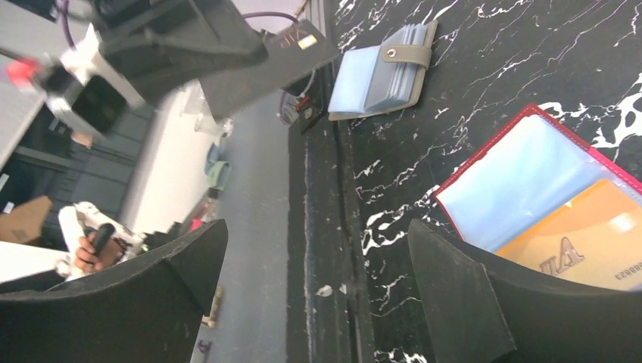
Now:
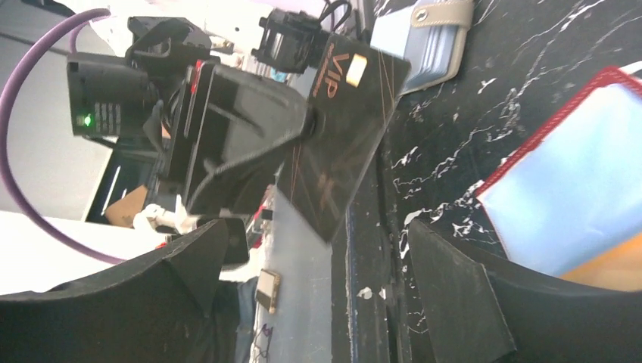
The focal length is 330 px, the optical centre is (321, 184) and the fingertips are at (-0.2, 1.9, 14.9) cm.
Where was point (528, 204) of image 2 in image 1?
[477, 199]
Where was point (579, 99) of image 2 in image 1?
[512, 124]
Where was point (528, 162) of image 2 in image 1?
[476, 169]
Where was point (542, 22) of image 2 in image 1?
[484, 70]
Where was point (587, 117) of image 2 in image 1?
[518, 136]
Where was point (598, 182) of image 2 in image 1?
[527, 179]
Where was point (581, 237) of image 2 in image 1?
[515, 218]
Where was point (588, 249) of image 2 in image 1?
[522, 226]
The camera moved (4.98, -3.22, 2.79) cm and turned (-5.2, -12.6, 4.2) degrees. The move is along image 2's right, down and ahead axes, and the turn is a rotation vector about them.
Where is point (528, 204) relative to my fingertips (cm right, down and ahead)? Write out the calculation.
Match in image 1: (477, 199)
Lens distortion: small
With the camera's turn undone = (477, 199) rotated by (5.2, 12.6, -4.2) degrees = (578, 153)
Disparity in y = 153 − 204 = -51 px
Pixels from centre = 153 − 184 = -31 px
Depth = (focal length × move down − pixels from centre × move ahead) ÷ disparity = (330 × (-3.22) − (-31) × 2.79) ÷ (-51) = (-1062.6 − (-86.49)) ÷ (-51) = -976.11 ÷ (-51) = 19.1 cm
Right of the camera = (x − centre x) × depth ÷ focal length = (528 − 321) × 19.1 ÷ 330 = 12.0 cm
Down from the camera = (y − centre y) × depth ÷ focal length = (204 − 184) × 19.1 ÷ 330 = 1.2 cm
From the fingertips = (right, down, depth) − fingertips = (12.0, 1.2, 19.1) − (-0.2, 1.9, 14.9) = (12.2, -0.7, 4.2) cm
If I closed now, would that point be between the fingertips? no
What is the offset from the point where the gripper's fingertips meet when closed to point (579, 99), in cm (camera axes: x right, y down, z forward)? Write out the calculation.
Match in image 1: (512, 124)
Lens distortion: small
With the camera's turn undone = (512, 124) rotated by (5.2, 12.6, -4.2) degrees = (625, 59)
Disparity in x = 625 − 579 = 46 px
Pixels from centre = 625 − 321 = 304 px
Depth = (focal length × move right − pixels from centre × move ahead) ÷ disparity = (330 × 4.98 − 304 × 2.79) ÷ 46 = (1643.4 − 848.16) ÷ 46 = 795.24 ÷ 46 = 17.3 cm
Right of the camera ≈ 13.8 cm
Down from the camera ≈ -4.5 cm
From the fingertips = (right, down, depth) − fingertips = (13.8, -4.5, 17.3) − (-0.2, 1.9, 14.9) = (14.0, -6.4, 2.4) cm
If I closed now, would that point be between the fingertips? no
